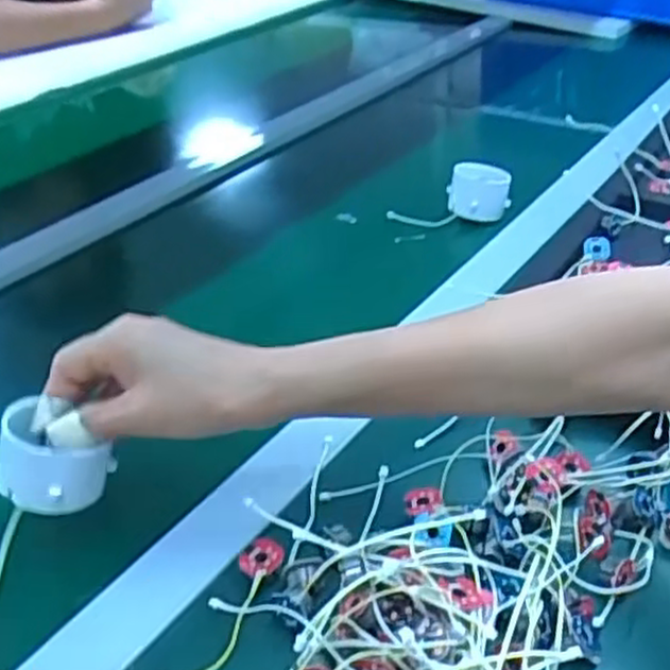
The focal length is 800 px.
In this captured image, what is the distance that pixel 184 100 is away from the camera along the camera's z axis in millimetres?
1389

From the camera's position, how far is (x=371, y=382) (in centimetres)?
37.1

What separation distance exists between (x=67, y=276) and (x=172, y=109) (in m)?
0.723

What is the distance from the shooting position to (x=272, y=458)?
0.452 meters

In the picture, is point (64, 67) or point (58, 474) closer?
point (58, 474)

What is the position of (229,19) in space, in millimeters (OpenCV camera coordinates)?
(-208, -646, 1726)

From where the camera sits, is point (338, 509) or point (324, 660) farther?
point (338, 509)

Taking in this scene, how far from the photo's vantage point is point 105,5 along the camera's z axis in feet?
4.287

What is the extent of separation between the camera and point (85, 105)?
119.2cm

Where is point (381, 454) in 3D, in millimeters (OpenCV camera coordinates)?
(28, 70, 457)

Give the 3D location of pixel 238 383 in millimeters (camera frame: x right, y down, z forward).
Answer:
(-43, 23, 369)

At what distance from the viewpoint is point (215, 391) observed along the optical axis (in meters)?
0.370

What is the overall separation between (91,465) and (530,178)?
0.495 meters

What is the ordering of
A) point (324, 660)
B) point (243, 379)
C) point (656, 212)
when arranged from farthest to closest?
1. point (656, 212)
2. point (243, 379)
3. point (324, 660)

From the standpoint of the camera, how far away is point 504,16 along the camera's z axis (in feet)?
4.207

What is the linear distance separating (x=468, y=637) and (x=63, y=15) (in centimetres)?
121.8

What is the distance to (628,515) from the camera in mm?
399

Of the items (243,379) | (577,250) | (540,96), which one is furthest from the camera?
(540,96)

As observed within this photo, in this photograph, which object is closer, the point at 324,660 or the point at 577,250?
the point at 324,660

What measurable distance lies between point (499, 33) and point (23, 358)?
887mm

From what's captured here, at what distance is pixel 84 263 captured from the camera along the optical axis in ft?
2.465

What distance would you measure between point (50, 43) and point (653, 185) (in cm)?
100.4

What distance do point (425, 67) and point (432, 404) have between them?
2.801 feet
